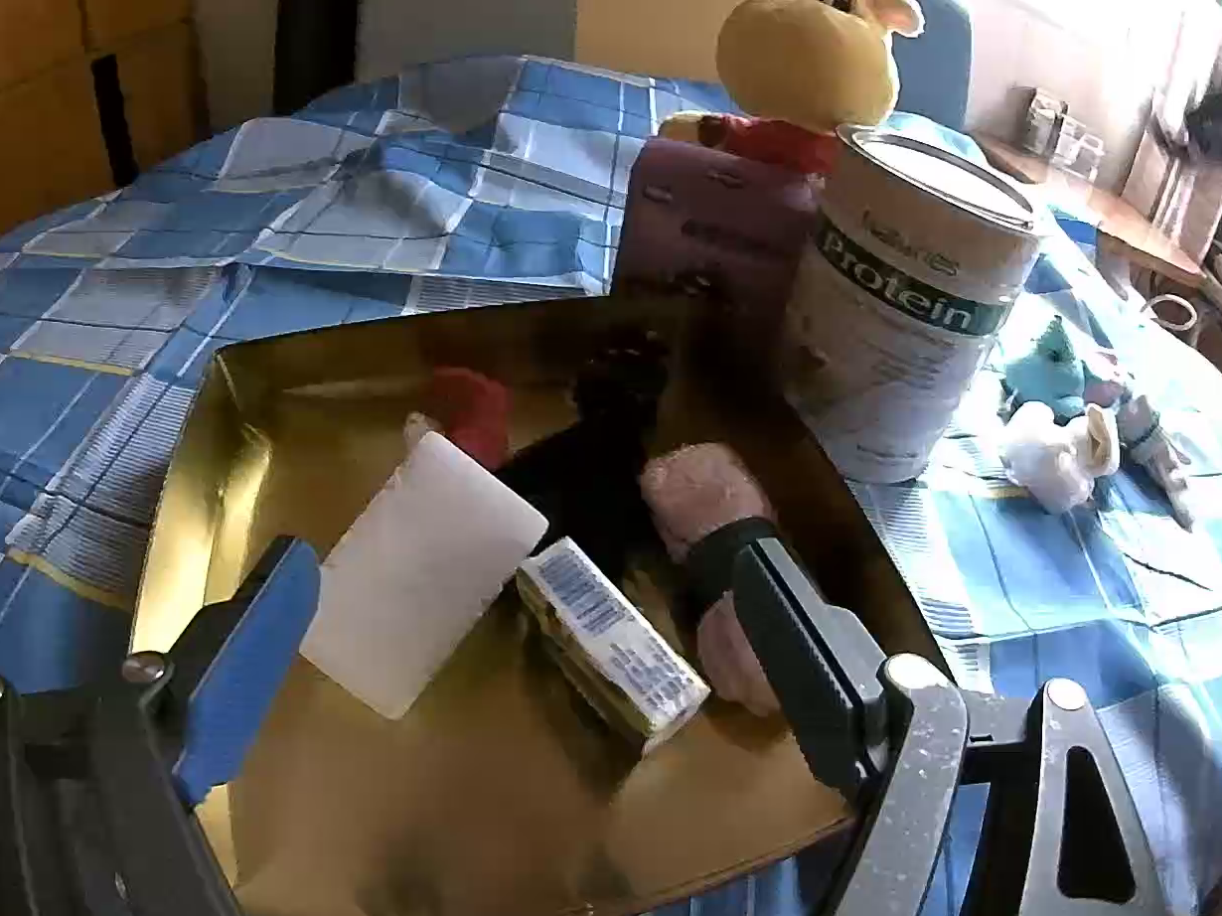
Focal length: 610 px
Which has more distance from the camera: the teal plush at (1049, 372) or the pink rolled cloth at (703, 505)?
teal plush

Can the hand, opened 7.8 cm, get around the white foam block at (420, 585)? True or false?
true

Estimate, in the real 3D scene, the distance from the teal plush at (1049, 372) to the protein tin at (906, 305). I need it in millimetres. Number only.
227

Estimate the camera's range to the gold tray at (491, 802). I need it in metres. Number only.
0.177

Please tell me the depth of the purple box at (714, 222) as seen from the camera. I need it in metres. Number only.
0.316

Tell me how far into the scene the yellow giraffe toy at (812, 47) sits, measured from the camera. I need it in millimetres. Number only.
259

